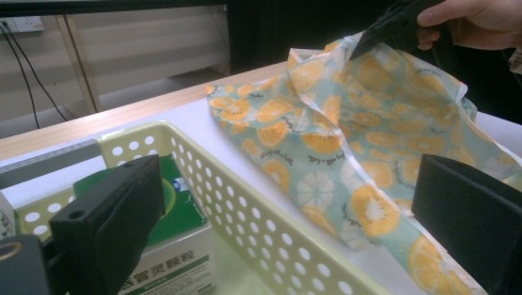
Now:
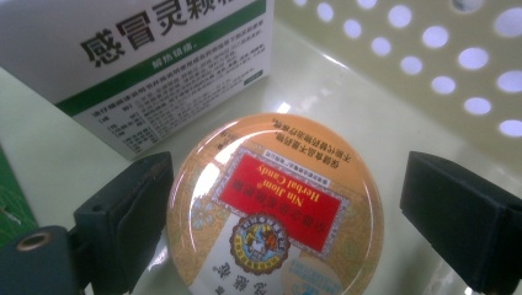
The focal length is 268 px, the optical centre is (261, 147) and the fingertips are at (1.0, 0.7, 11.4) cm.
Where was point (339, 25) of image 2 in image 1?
[258, 260]
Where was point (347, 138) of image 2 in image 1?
out of view
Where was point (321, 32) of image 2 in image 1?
[251, 261]
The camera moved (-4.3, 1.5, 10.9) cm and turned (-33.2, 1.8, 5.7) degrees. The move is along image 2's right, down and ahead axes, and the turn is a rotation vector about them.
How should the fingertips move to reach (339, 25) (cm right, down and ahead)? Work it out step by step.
Match in image 1: (258, 260)
Lens distortion: small
Without the rotation = (258, 260) rotated by (33.2, -1.8, -5.7) degrees = (253, 99)
Disparity in x = 253 − 339 = -86 px
Pixels from centre = 253 − 261 = -8 px
Depth = (focal length × move right − pixels from centre × move ahead) / disparity = (268 × (-4.3) − (-8) × 10.9) / (-86) = (-1152.4 − (-87.2)) / (-86) = -1065.2 / (-86) = 12.4 cm
Right of the camera = (x − centre x) × depth / focal length = (339 − 261) × 12.4 / 268 = 3.6 cm
Down from the camera = (y − centre y) × depth / focal length = (25 − 147) × 12.4 / 268 = -5.6 cm
Offset = (right, down, depth) − fingertips = (3.6, -5.6, 12.4) − (1.0, 0.7, 11.4) = (2.6, -6.3, 1.0) cm
Between the fingers? no
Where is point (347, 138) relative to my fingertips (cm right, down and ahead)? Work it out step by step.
Match in image 1: out of view, so can't triangulate
Estimated depth ≈ 12.2 cm
Right of the camera = (x − centre x) × depth / focal length = (347 − 261) × 12.2 / 268 = 3.9 cm
Down from the camera = (y − centre y) × depth / focal length = (138 − 147) × 12.2 / 268 = -0.4 cm
Offset = (right, down, depth) − fingertips = (3.9, -0.4, 12.2) − (1.0, 0.7, 11.4) = (2.9, -1.1, 0.8) cm
Between the fingers? maybe
